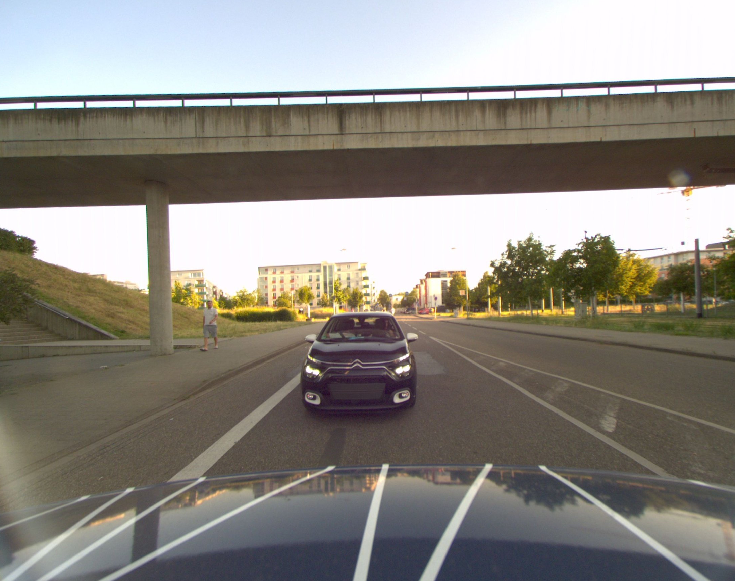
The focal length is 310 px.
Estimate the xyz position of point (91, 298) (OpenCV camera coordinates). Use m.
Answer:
(-16.67, 0.57, 19.77)

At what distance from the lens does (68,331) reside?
50.1 feet

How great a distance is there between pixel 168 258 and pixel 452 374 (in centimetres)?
967

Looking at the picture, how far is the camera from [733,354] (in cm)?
817

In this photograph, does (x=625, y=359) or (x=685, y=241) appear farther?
(x=685, y=241)

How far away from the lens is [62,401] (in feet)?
19.0

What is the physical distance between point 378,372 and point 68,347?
50.2 ft

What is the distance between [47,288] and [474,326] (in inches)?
1077

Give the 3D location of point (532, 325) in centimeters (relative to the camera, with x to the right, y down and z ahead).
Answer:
(1196, 251, 2103)

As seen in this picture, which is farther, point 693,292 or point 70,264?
point 693,292

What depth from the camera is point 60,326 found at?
1531cm

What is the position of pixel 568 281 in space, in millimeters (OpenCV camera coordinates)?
(14263, -639, 20727)

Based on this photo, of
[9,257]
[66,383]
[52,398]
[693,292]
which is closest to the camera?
[52,398]

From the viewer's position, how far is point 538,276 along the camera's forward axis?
2419 centimetres

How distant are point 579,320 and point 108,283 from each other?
1369 inches

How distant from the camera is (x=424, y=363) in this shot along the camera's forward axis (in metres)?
8.73

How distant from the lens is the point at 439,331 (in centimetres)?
2035

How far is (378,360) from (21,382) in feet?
29.2

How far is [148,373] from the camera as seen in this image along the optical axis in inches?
308

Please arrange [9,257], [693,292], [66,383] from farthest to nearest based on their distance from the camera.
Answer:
1. [693,292]
2. [9,257]
3. [66,383]

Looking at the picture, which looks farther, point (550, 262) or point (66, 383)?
point (550, 262)

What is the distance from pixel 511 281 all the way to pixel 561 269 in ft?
26.3

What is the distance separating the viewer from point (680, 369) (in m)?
7.09
